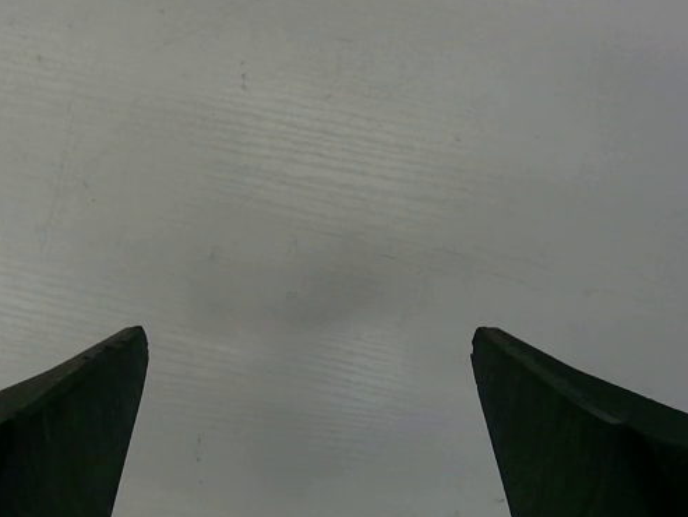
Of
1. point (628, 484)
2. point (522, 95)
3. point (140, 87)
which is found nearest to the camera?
point (628, 484)

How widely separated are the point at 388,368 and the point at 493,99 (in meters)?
0.13

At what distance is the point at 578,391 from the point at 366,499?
0.19 meters

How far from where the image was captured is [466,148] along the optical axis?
0.832ft

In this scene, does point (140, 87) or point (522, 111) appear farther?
point (522, 111)

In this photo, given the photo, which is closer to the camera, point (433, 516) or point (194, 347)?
point (194, 347)

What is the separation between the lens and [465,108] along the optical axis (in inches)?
9.93

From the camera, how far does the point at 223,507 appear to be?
0.833ft

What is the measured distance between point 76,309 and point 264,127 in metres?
0.12

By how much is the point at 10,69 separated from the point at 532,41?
232mm

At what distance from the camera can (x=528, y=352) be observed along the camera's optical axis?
0.12 meters

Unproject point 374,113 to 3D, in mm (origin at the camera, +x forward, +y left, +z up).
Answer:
(248, -14, 65)

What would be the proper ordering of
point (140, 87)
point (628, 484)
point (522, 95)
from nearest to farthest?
1. point (628, 484)
2. point (140, 87)
3. point (522, 95)

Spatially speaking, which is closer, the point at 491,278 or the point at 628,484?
the point at 628,484

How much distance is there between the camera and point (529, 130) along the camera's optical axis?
0.841 ft

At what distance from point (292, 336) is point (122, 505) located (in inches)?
4.40

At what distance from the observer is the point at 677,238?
10.60 inches

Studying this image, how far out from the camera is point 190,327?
0.24 metres

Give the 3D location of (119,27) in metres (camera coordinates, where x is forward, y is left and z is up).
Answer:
(0.232, 0.098, 0.100)

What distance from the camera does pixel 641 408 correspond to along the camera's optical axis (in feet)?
0.30

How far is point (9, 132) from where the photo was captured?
23.0 cm

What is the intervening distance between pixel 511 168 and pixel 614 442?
19.1 centimetres

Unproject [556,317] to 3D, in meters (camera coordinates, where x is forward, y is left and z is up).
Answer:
(0.265, -0.100, -0.028)
